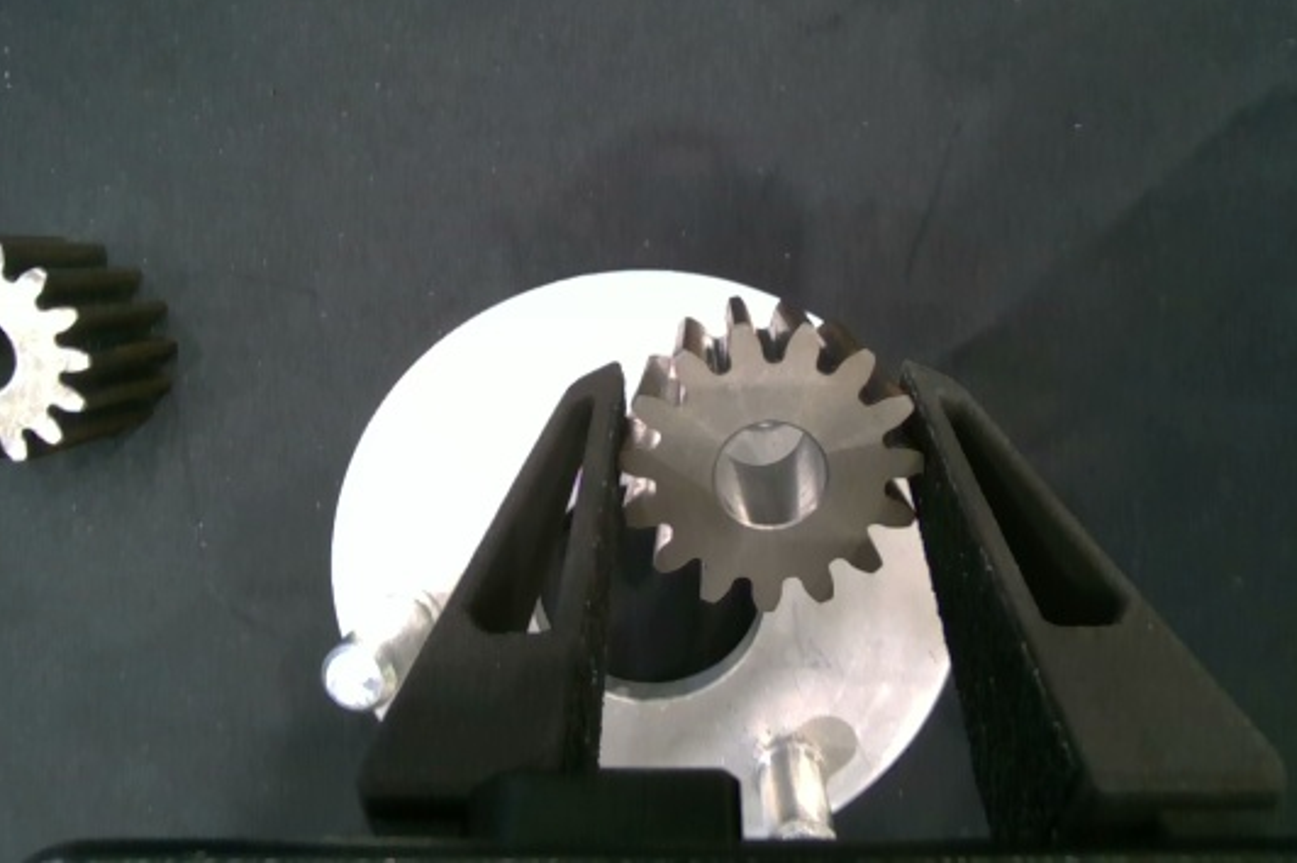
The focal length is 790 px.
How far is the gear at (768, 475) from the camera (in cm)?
10.9
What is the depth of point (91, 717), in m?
0.190
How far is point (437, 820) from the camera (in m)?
0.064
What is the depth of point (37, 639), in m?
0.186
